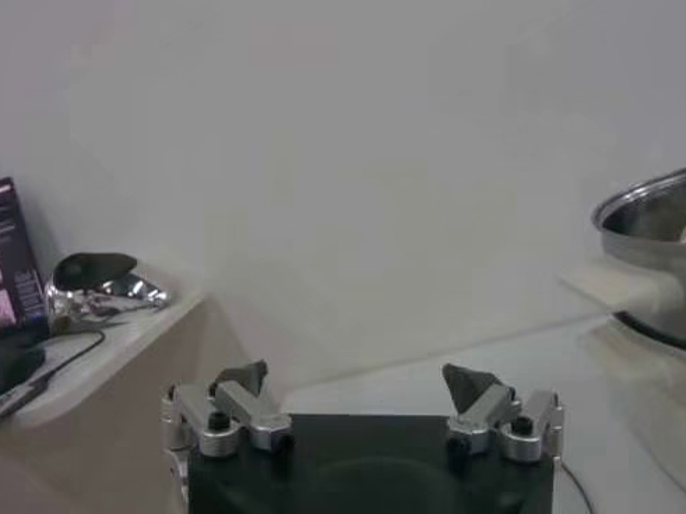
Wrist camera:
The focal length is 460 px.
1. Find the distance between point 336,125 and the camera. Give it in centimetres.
about 66.3cm
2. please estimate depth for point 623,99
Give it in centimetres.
about 61.3cm
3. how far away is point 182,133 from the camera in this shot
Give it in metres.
about 0.690m
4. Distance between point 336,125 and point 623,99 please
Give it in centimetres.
about 39.0cm
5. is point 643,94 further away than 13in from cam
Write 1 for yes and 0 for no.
1
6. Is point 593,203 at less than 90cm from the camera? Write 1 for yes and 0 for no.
1
